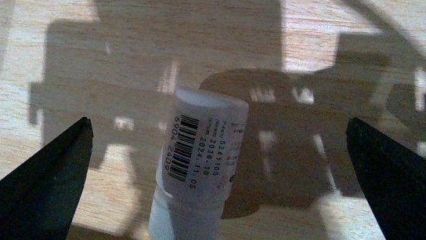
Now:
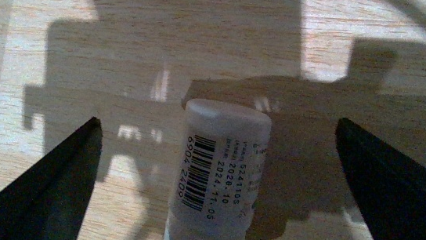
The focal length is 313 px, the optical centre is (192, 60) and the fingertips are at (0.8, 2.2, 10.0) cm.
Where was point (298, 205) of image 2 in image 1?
[272, 184]
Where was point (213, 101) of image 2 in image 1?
[198, 89]
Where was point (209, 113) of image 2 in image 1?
[194, 97]
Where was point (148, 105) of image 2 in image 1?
[140, 93]
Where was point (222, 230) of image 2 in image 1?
[202, 198]
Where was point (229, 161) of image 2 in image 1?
[210, 138]
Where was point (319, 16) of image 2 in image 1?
[294, 17]
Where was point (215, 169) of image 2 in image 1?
[198, 144]
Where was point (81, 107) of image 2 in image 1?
[78, 95]
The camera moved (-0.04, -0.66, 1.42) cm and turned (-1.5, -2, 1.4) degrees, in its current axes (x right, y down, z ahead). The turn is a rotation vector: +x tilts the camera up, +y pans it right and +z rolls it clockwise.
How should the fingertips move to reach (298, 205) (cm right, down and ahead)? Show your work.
Same point in image 1: (272, 184)
Lens distortion: small
With the camera's turn undone = (272, 184) rotated by (1.5, 2, -1.4) degrees = (286, 174)
Disparity in y = 174 - 205 = -31 px
Pixels from centre = 174 - 60 = 114 px
Depth = (focal length * move down - pixels from centre * move ahead) / disparity = (313 * (-0.66) - 114 * 1.42) / (-31) = (-206.58 - 161.88) / (-31) = -368.46 / (-31) = 11.9 cm
Right of the camera = (x - centre x) * depth / focal length = (298 - 192) * 11.9 / 313 = 4.0 cm
Down from the camera = (y - centre y) * depth / focal length = (205 - 60) * 11.9 / 313 = 5.5 cm
From the fingertips = (right, down, depth) - fingertips = (4.0, 5.5, 11.9) - (0.8, 2.2, 10.0) = (3.2, 3.3, 1.9) cm
Between the fingers? no
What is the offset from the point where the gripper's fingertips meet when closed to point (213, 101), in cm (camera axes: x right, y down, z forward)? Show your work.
Same point in image 1: (198, 89)
Lens distortion: small
With the camera's turn undone = (198, 89) rotated by (1.5, 2, -1.4) degrees = (210, 80)
Disparity in y = 80 - 101 = -21 px
Pixels from centre = 80 - 60 = 20 px
Depth = (focal length * move down - pixels from centre * move ahead) / disparity = (313 * (-0.66) - 20 * 1.42) / (-21) = (-206.58 - 28.4) / (-21) = -234.98 / (-21) = 11.2 cm
Right of the camera = (x - centre x) * depth / focal length = (213 - 192) * 11.2 / 313 = 0.8 cm
Down from the camera = (y - centre y) * depth / focal length = (101 - 60) * 11.2 / 313 = 1.5 cm
From the fingertips = (right, down, depth) - fingertips = (0.8, 1.5, 11.2) - (0.8, 2.2, 10.0) = (0.0, -0.7, 1.2) cm
Between the fingers? maybe
